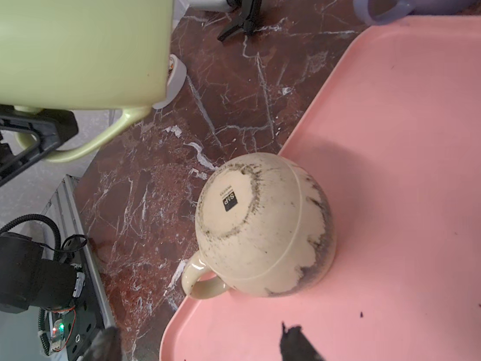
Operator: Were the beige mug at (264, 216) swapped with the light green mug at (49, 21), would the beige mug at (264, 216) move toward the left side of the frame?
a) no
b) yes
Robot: b
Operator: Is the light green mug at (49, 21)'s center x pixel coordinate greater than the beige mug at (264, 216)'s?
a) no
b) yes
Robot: a
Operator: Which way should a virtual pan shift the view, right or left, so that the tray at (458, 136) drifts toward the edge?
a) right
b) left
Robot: b
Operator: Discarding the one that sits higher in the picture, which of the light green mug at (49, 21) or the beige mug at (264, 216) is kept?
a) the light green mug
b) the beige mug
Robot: b
